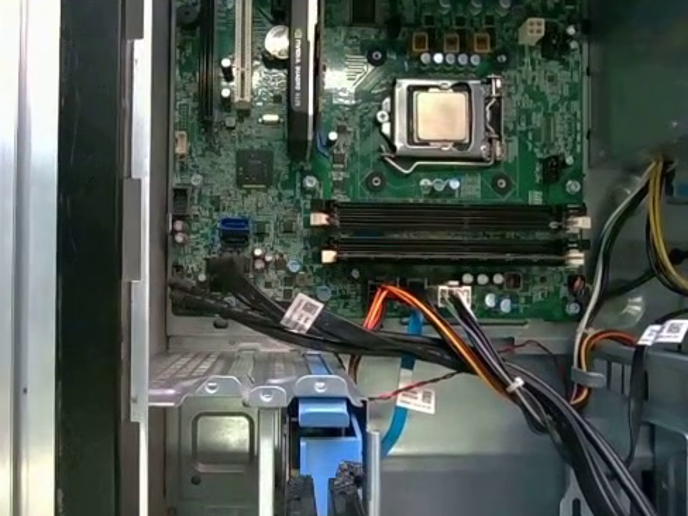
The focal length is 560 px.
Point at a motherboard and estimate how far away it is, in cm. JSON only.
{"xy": [378, 90], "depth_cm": 32.8}
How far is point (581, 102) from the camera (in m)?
0.331
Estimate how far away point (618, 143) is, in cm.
31.2
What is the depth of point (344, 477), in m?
0.162
